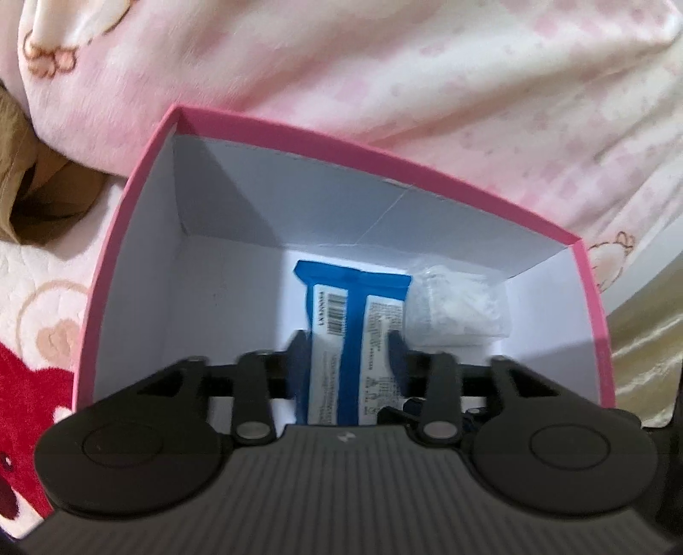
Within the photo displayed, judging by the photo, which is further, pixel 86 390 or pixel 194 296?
pixel 194 296

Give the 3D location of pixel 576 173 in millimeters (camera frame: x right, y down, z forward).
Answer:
(183, -72, 194)

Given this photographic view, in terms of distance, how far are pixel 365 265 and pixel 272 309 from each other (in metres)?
0.08

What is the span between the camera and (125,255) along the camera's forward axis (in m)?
0.09

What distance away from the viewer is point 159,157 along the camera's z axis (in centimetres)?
10.4

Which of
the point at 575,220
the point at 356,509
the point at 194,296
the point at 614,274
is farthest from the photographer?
the point at 614,274

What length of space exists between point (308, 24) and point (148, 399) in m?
0.16

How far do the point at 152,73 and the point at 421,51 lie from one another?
0.440ft

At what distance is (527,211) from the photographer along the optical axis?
177 millimetres

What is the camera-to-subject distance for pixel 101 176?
17.4cm

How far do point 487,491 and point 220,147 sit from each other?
0.499ft

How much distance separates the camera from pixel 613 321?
0.56m

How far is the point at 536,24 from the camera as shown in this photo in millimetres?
119

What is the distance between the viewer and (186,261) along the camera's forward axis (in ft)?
0.62

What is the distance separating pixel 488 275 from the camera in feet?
0.84

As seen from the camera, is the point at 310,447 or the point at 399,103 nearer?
the point at 310,447

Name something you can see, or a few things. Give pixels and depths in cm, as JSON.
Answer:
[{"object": "pink box", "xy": [127, 222], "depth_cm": 8.8}, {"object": "pink patterned blanket", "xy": [384, 64], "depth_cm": 13.9}]

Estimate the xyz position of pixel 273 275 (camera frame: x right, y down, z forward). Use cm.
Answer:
(-4.7, 0.6, 20.8)
